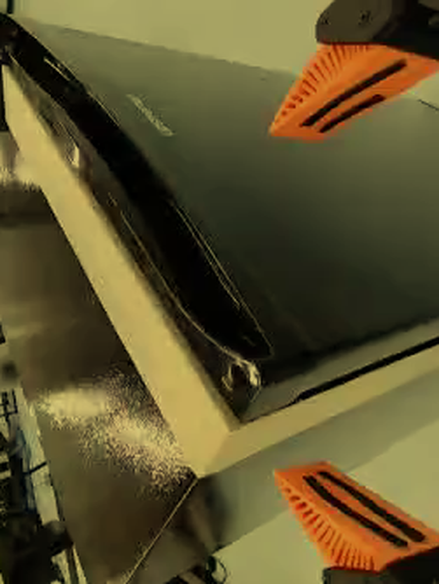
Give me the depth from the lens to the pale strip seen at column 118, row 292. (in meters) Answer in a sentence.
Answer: The estimated depth of the pale strip seen at column 118, row 292 from the camera is 0.253 meters.
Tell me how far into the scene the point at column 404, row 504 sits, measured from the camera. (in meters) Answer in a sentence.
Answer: From the viewpoint of this photo, the point at column 404, row 504 is 1.006 meters away.
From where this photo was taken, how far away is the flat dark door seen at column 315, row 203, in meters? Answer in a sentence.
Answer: From the viewpoint of this photo, the flat dark door seen at column 315, row 203 is 0.308 meters away.
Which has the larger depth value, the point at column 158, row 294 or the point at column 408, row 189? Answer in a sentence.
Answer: Ranking the point at column 158, row 294 and the point at column 408, row 189 by depth, the farther comes out as the point at column 408, row 189.
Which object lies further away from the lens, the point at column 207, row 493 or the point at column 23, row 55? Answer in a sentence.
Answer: Looking at the point at column 207, row 493 and the point at column 23, row 55, the one further back is the point at column 23, row 55.
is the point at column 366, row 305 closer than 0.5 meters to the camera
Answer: Yes
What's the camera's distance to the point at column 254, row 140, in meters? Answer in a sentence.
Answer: The point at column 254, row 140 is at a depth of 0.365 meters.
